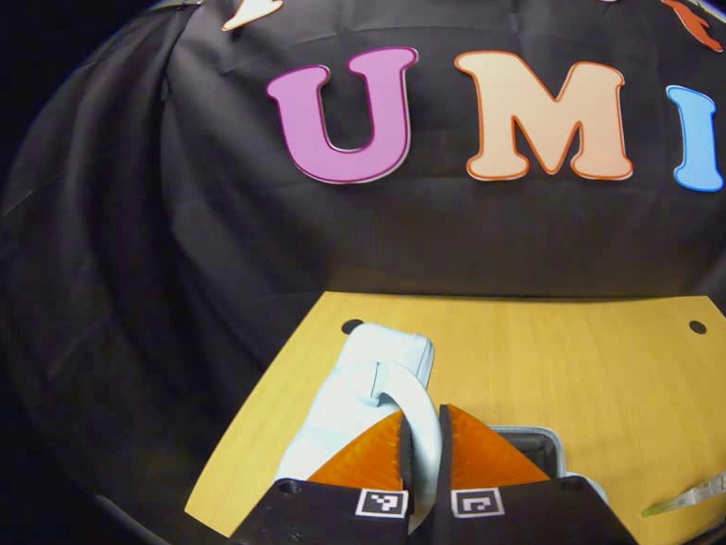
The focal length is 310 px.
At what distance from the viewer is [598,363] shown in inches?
15.88

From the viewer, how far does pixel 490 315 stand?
0.610 m

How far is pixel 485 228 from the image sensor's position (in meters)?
0.560

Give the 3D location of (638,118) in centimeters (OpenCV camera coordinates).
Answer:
(49.5, -35.8, 31.1)

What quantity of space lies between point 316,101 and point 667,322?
953mm

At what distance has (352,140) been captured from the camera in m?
0.535

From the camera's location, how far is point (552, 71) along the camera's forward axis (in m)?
0.339

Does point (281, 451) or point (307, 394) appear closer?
point (281, 451)

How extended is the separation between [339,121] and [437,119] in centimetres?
19.0

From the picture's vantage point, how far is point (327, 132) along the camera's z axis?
1.773 ft

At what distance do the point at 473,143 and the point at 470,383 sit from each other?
1.604ft

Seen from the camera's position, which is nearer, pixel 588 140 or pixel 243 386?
pixel 588 140

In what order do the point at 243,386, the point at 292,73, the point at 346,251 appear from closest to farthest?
the point at 292,73
the point at 346,251
the point at 243,386

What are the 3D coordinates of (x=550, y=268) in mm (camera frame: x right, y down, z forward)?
(407, -14, 563)

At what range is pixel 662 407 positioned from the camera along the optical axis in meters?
0.258

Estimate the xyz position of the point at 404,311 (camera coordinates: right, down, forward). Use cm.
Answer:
(9.6, 10.3, 68.7)

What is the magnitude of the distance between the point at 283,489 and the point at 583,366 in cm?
55.9

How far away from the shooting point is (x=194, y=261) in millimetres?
808

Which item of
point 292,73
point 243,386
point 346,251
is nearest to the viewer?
point 292,73

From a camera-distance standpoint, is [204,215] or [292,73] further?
[204,215]

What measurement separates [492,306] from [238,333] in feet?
2.591

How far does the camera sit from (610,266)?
0.506 metres

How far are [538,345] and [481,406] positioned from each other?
196 mm
